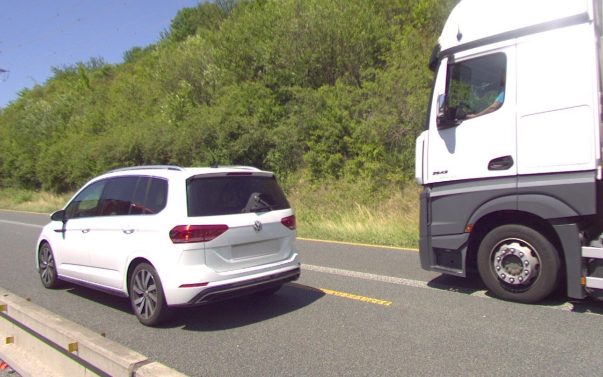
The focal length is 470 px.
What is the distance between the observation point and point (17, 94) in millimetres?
60879

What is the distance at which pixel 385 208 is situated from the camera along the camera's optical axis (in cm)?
389

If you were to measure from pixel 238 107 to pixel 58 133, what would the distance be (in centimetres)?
2360

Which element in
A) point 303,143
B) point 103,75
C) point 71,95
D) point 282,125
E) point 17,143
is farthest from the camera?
point 103,75

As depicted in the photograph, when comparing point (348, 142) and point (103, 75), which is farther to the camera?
point (103, 75)

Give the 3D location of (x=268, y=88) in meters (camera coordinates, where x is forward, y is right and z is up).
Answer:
(22.08, -1.54, 4.61)

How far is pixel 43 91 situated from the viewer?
60.1m

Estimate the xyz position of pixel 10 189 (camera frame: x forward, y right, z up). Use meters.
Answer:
(41.11, -24.72, -0.06)

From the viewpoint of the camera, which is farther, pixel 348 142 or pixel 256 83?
pixel 256 83

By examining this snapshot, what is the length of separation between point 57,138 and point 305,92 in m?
25.7

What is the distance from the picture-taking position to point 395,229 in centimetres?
388

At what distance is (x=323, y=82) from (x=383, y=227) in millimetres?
16696

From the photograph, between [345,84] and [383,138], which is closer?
[383,138]

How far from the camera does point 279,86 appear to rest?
1980 cm

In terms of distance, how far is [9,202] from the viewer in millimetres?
37290

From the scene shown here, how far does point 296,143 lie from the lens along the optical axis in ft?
58.8

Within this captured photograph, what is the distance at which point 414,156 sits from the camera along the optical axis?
13953 millimetres

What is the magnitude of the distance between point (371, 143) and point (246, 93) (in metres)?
6.57

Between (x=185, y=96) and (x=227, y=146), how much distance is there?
20.0 feet

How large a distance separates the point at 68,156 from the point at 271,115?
18355 millimetres

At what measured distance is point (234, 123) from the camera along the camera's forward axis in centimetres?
1913

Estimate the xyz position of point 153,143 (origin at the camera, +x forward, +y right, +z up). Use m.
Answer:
(22.24, -6.93, 2.04)

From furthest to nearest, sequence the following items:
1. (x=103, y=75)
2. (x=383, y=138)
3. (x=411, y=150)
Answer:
1. (x=103, y=75)
2. (x=383, y=138)
3. (x=411, y=150)
